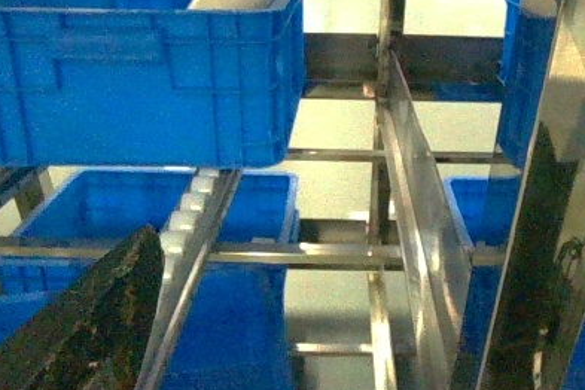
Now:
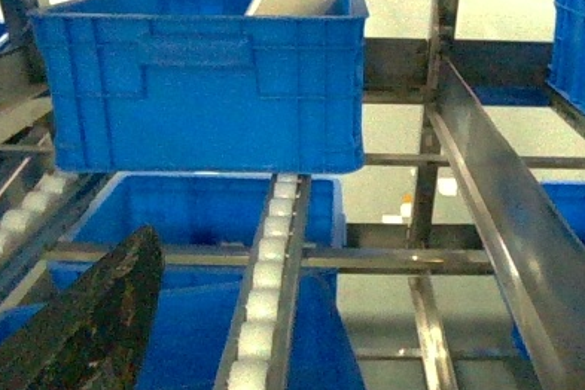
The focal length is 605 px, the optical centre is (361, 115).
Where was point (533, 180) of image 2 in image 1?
[437, 176]
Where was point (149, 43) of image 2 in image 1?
[61, 37]
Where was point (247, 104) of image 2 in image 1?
[163, 99]
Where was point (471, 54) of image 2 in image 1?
[420, 49]
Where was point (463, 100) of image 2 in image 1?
[403, 96]
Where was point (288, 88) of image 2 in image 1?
[201, 82]
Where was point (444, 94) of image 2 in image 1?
[392, 90]
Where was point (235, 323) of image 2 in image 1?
hidden
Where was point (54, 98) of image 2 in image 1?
out of view
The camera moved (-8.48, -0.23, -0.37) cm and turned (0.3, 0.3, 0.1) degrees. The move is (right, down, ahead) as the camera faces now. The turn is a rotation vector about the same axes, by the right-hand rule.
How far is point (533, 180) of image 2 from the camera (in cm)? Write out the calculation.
In image 1: (437, 176)
Lens distortion: small
Without the rotation = (437, 176) rotated by (-0.3, -0.3, -0.1) degrees = (434, 179)
Disparity in x = 434 − 533 = -99 px
Pixels from centre = 434 − 361 = 73 px
Depth = (focal length × move right − pixels from centre × move ahead) ÷ disparity = (605 × (-8.48) − 73 × (-0.37)) ÷ (-99) = (-5130.4 − (-27.01)) ÷ (-99) = -5103.39 ÷ (-99) = 51.5 cm
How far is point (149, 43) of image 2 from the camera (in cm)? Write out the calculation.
In image 1: (61, 37)
Lens distortion: small
Without the rotation = (61, 37) rotated by (-0.3, -0.3, -0.1) degrees = (57, 41)
Disparity in x = 57 − 149 = -92 px
Pixels from centre = 57 − 361 = -304 px
Depth = (focal length × move right − pixels from centre × move ahead) ÷ disparity = (605 × (-8.48) − (-304) × (-0.37)) ÷ (-92) = (-5130.4 − 112.48) ÷ (-92) = -5242.88 ÷ (-92) = 57.0 cm
